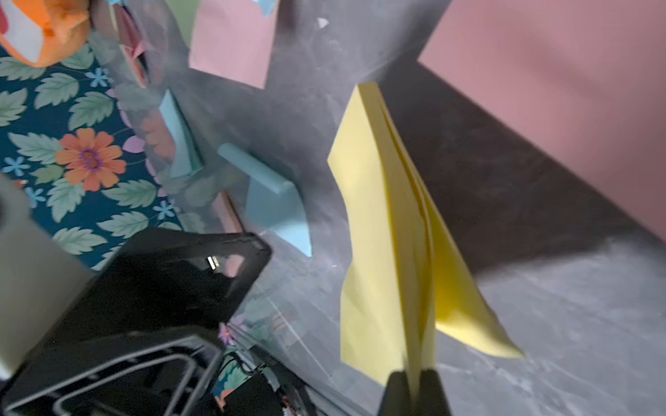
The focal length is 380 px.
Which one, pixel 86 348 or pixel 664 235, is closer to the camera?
pixel 664 235

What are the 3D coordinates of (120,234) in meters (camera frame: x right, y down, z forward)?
(-0.378, 0.040, 0.788)

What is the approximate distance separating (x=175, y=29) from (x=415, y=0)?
0.246m

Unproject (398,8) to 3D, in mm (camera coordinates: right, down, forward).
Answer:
(21, -58, 111)

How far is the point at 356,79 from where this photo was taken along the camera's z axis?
5.67 inches

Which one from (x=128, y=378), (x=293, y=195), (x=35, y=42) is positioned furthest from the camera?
(x=35, y=42)

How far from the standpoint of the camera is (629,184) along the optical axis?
7.6 cm

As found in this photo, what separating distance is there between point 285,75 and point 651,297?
0.549ft

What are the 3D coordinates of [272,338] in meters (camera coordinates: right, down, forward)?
(-0.065, 0.143, 0.487)

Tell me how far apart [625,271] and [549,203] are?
0.024m

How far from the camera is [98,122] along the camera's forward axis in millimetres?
776

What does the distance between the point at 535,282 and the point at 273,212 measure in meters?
0.203

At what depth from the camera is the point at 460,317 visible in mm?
104

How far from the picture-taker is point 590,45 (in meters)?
0.070

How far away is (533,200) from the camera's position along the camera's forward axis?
101mm

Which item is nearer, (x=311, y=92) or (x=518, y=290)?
(x=518, y=290)

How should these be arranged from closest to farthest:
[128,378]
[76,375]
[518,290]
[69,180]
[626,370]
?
1. [626,370]
2. [518,290]
3. [76,375]
4. [128,378]
5. [69,180]

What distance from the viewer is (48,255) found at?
0.657ft

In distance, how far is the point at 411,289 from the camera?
9.1 centimetres

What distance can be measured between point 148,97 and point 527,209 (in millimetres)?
487

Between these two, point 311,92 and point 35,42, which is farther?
point 35,42

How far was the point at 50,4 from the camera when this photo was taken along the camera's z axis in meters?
0.467

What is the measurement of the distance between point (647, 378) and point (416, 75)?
0.106 m
